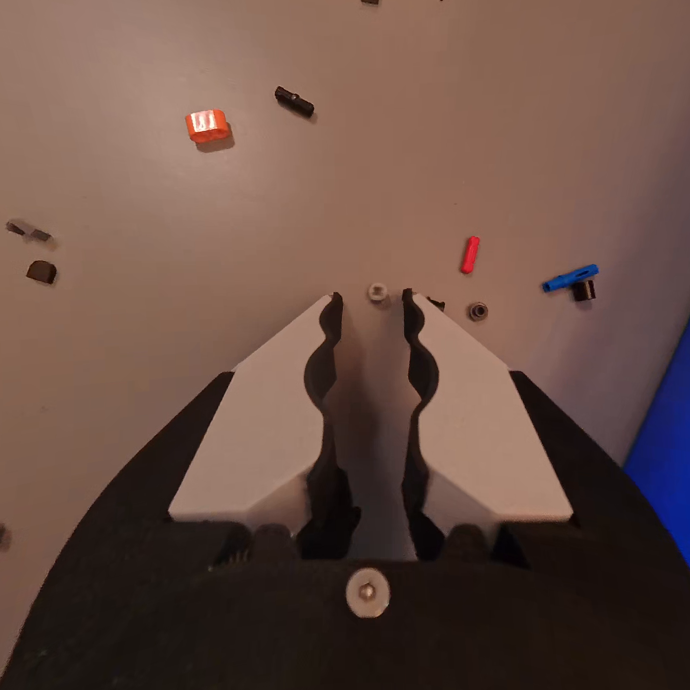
If I'm looking through this camera, how far away is the surface at [643, 264]?
1. 0.16 meters 2. 0.08 meters
Answer: 1
From where this photo was taken, how far away is the surface at [660, 113]?
1. 0.10 meters 2. 0.16 meters
Answer: 2
How far from the camera would you say the surface at [18, 550] is?
1. 0.15 meters 2. 0.05 meters 3. 0.09 meters 4. 0.26 meters
Answer: 1
What is the depth value of the surface at [219, 200]?
1. 0.23 meters 2. 0.16 meters 3. 0.47 meters 4. 0.33 meters
Answer: 2
Tell me the distance between the surface at [18, 550] and the surface at [524, 234].
1. 0.93 meters 2. 0.23 meters 3. 0.47 meters
Answer: 2
